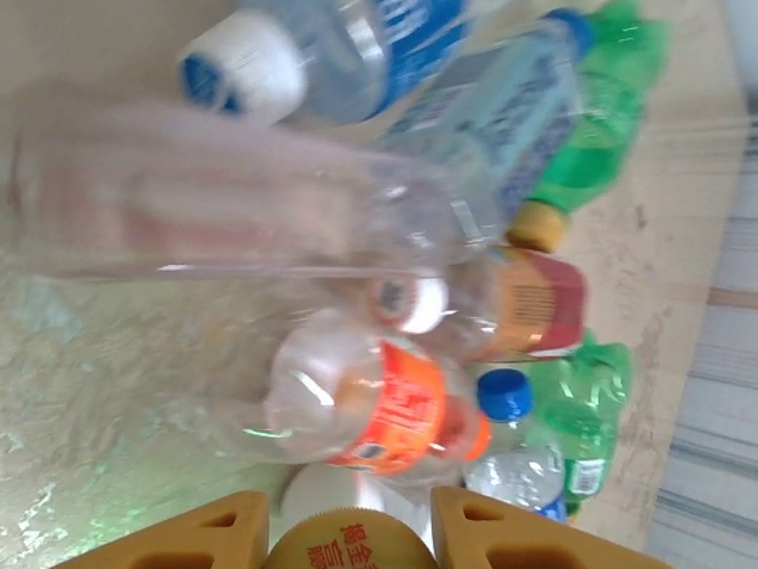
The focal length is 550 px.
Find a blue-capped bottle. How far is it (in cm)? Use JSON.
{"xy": [520, 471], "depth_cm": 30.7}
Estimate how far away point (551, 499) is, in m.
0.314
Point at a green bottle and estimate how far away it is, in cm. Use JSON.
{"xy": [625, 63], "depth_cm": 30.2}
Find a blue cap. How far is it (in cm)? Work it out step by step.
Location: (576, 21)
Opposite edges: (559, 9), (590, 48)
Span in the image = √((590 − 559)² + (48 − 9)²) = 50 px
Real span ≈ 2.6 cm
Distance from the camera = focal length × real span / span in the image = 550 × 2.6 / 50 = 28.6 cm
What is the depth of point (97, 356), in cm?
17.4
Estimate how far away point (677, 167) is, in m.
0.553
